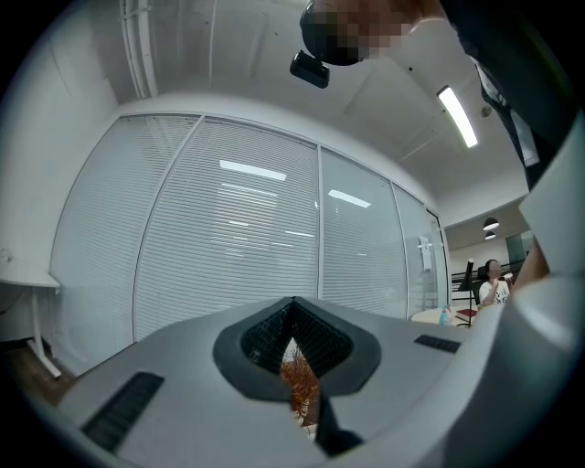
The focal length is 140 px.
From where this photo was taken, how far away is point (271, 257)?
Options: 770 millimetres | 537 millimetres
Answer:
770 millimetres
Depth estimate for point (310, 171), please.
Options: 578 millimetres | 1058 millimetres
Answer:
1058 millimetres
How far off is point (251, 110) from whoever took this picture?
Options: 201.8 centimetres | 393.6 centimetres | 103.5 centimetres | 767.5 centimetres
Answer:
103.5 centimetres
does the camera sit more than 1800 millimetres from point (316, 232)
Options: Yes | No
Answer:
No
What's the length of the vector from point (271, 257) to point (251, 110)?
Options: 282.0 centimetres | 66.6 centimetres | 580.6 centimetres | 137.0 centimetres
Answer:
137.0 centimetres
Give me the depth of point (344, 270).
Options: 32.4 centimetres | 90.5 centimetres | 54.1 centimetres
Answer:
90.5 centimetres
